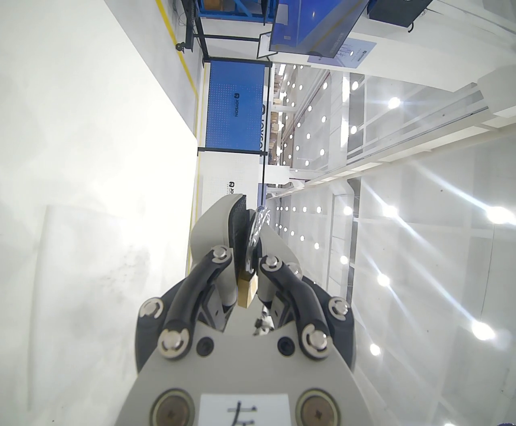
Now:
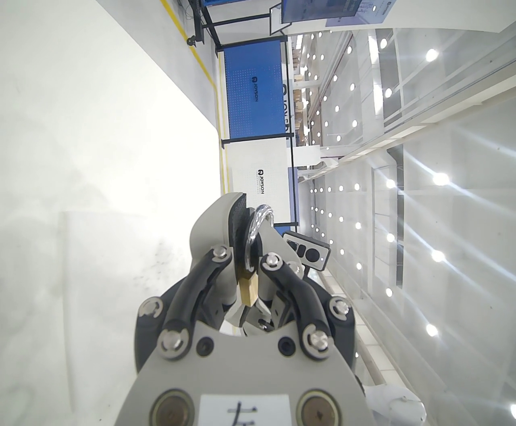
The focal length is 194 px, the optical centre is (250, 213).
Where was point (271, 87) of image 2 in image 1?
[251, 105]
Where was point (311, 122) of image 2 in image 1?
[284, 144]
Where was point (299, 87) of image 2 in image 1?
[276, 110]
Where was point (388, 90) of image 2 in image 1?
[354, 127]
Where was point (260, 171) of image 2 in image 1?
[231, 183]
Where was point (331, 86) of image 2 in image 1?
[306, 114]
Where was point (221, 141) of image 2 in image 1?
[197, 149]
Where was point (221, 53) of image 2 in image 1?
[208, 64]
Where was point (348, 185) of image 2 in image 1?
[311, 207]
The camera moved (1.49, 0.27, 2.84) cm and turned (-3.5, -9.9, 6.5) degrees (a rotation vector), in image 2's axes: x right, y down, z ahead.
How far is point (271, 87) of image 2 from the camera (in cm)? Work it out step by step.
In image 1: (251, 105)
Lens distortion: small
With the camera's turn undone = (251, 105) rotated by (3.5, 9.9, -6.5) degrees = (272, 86)
Parallax in x = 272 - 271 = 1 px, too small to triangulate
Depth ≈ 314.5 cm
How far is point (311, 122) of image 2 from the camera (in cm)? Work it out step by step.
In image 1: (284, 144)
Lens distortion: small
With the camera's turn undone = (284, 144) rotated by (3.5, 9.9, -6.5) degrees = (312, 121)
Parallax in x = 312 - 311 = 1 px, too small to triangulate
Depth ≈ 691.6 cm
